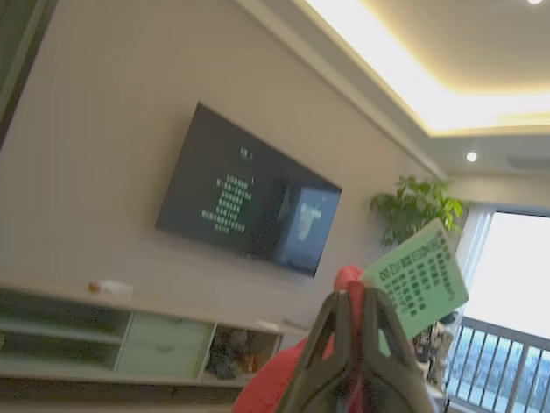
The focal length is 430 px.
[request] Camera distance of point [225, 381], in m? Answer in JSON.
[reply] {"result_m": 2.5}
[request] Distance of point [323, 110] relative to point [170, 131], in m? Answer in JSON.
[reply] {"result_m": 1.2}
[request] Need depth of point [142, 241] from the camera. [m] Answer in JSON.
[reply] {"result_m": 2.5}
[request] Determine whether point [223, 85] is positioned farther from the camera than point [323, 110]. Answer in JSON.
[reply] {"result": false}
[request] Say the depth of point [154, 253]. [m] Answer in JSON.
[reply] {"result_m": 2.6}
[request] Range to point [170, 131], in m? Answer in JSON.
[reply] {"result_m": 2.6}
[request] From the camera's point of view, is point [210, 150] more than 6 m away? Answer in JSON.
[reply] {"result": false}
